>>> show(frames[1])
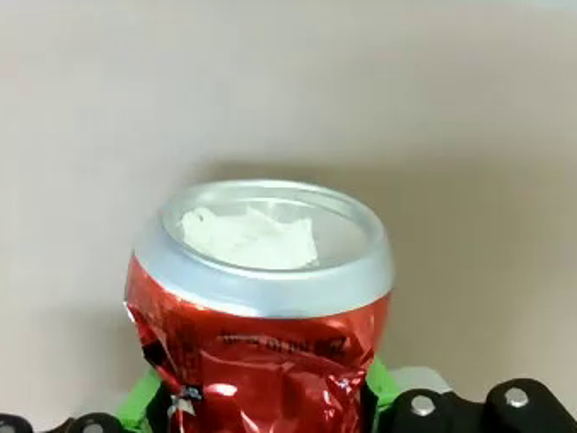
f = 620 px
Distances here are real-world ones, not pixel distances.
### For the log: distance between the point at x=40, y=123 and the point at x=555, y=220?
12.7 cm

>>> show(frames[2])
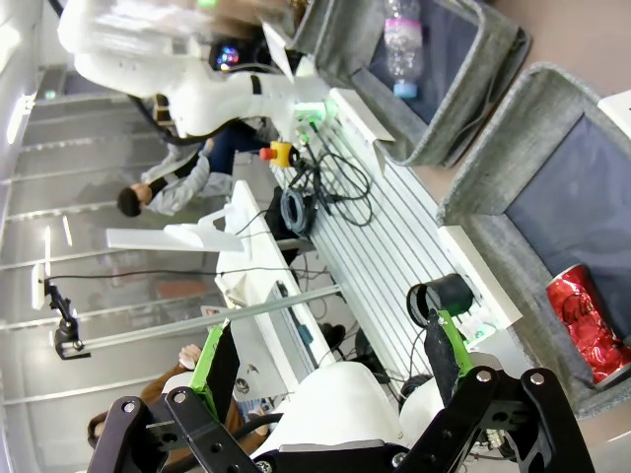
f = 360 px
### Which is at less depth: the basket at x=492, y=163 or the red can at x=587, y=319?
The red can

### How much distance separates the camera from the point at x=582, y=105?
28.7 cm

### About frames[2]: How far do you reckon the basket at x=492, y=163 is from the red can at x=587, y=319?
19.6 cm

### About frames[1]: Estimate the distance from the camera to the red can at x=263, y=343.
11.2 cm

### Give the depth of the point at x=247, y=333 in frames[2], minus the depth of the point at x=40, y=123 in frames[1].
101.3 cm

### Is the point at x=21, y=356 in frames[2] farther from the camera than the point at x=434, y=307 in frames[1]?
Yes

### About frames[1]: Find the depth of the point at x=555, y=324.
14.9 cm

